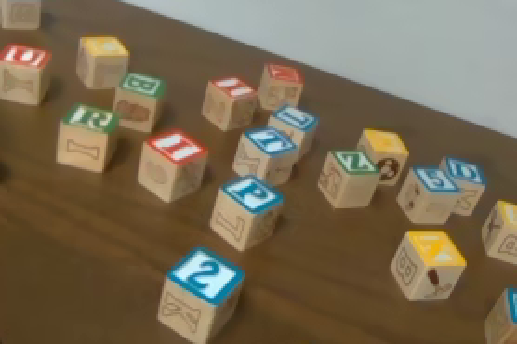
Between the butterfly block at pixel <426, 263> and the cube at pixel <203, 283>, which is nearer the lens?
the cube

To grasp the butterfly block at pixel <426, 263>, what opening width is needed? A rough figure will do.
~4 centimeters

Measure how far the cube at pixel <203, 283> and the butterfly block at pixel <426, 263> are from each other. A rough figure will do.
~14 centimeters

